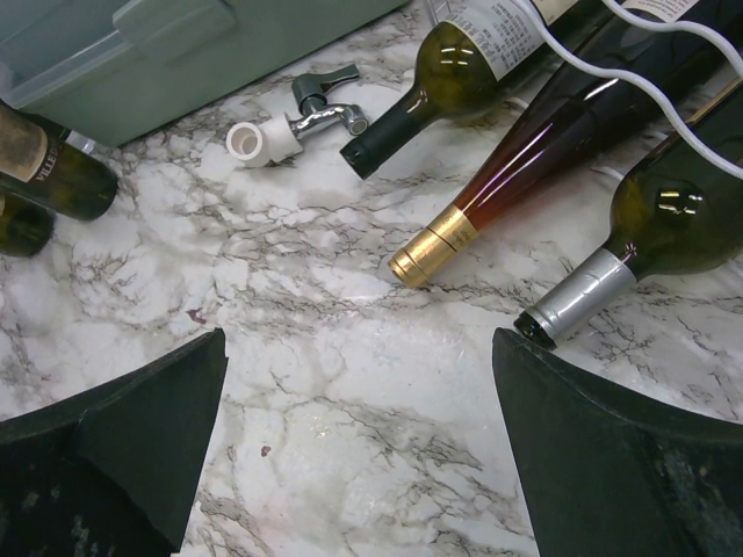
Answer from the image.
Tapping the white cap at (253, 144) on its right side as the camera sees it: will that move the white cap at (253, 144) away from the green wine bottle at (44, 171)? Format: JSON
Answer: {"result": "no"}
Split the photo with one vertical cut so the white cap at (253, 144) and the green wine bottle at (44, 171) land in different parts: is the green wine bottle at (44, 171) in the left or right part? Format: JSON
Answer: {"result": "left"}
